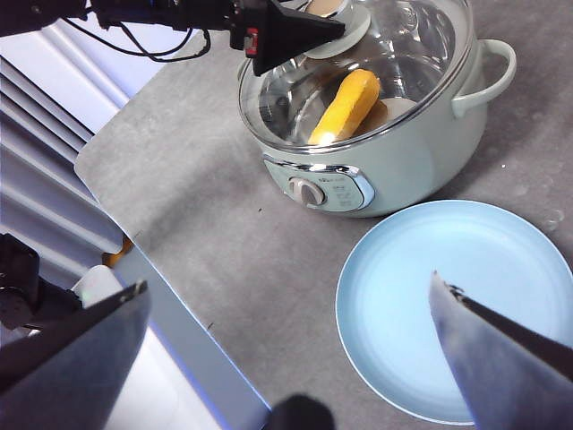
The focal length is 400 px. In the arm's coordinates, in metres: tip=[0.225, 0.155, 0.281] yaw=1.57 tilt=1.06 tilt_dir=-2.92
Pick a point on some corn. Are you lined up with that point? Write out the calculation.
Corn: at (348, 107)
Spot straight below the gripper: (409, 429)
Offset right in the picture: about -0.001 m
Offset up in the picture: about 0.299 m
Picture right, in the arm's axes = (cos(yaw), sin(yaw)) = (cos(1.57), sin(1.57)) = (0.001, 1.000)
Picture up, in the arm's axes = (-sin(yaw), cos(yaw)) = (-1.000, 0.001)
Move = offset right * picture right + offset up * picture up = -0.001 * (0.001, 1.000) + 0.299 * (-1.000, 0.001) = (-0.299, -0.001) m
Target = tip + move = (0.225, 0.155) + (-0.299, -0.001) = (-0.074, 0.154) m
Length of the move = sqrt((-0.299)^2 + (-0.001)^2) = 0.299 m
Lined up (within 0.02 m)? 0.299 >= 0.02, so no
